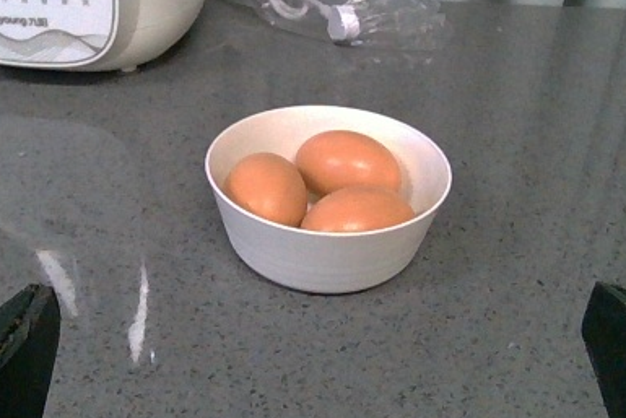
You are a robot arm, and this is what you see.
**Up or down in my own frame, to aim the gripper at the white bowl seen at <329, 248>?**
You'd move down.

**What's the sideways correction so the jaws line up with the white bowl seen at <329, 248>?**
It's 0.9 inches to the right.

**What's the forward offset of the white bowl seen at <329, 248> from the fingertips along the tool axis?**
Roughly 5.6 inches.

